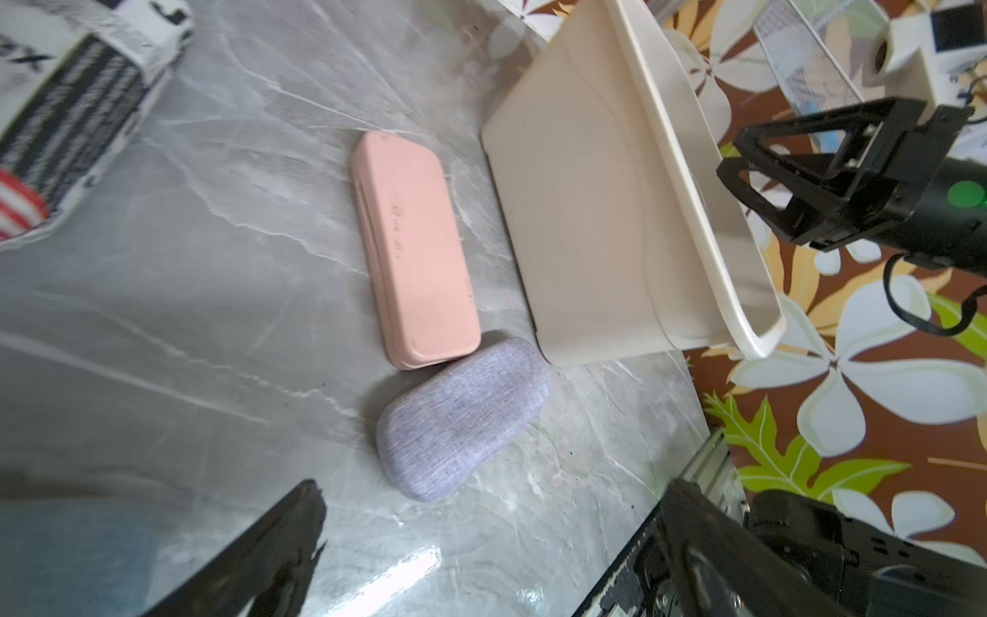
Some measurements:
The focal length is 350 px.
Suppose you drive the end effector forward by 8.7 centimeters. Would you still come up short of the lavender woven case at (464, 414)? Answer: yes
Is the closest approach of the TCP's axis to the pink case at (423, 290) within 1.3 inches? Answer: no
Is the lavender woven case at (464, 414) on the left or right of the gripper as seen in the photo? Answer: left
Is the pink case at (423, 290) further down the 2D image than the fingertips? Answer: no
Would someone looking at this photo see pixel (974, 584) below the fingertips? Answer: yes
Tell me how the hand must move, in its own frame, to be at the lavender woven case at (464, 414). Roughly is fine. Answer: left by 2 centimeters, down by 8 centimeters and forward by 11 centimeters
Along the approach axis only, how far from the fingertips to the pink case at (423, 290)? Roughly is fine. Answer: 15 centimeters
